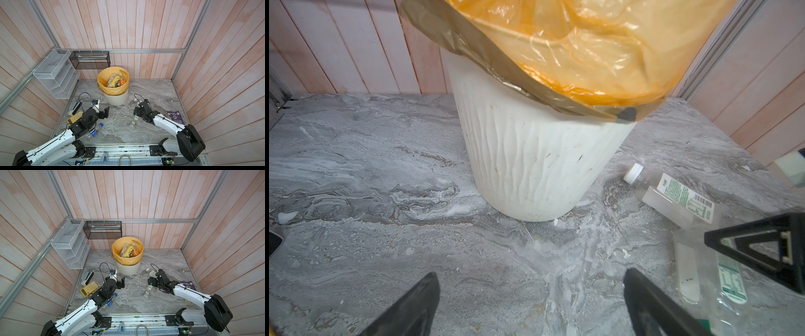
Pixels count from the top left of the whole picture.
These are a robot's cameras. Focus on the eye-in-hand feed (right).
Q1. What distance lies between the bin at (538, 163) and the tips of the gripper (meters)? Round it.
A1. 0.12 meters

